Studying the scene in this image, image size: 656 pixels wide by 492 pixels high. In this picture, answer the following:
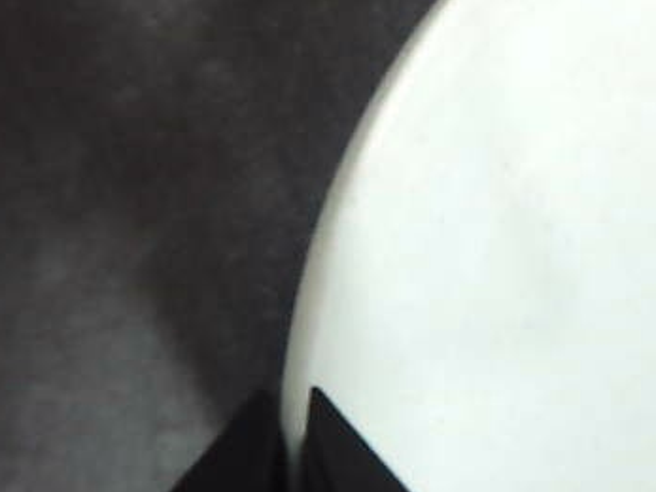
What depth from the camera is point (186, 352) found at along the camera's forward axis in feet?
0.64

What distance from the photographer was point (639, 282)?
6.33 inches

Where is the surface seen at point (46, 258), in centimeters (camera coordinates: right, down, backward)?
(-6.2, 0.3, -18.6)

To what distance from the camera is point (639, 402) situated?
16.4cm

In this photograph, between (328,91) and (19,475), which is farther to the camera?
(328,91)

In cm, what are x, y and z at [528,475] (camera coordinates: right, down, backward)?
(3.5, 4.0, -15.4)

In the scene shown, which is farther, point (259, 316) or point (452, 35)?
point (259, 316)

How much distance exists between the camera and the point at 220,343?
198 millimetres

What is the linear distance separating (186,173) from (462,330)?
8.4 centimetres

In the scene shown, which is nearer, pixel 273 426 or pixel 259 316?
pixel 273 426

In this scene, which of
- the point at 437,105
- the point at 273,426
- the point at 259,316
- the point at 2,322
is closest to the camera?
the point at 273,426

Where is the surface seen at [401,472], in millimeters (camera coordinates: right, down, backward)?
(12, 36, -140)

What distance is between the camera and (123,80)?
0.20m

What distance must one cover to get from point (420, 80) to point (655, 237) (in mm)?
62

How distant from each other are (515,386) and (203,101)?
9.9cm

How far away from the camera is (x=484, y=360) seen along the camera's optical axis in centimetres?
14.7

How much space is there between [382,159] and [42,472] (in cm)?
10.6

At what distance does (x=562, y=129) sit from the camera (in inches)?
5.84

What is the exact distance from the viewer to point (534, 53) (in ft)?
0.46

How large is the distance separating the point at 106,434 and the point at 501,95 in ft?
0.36

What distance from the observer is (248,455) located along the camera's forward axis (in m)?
0.10

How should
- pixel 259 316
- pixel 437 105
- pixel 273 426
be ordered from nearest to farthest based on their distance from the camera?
pixel 273 426
pixel 437 105
pixel 259 316
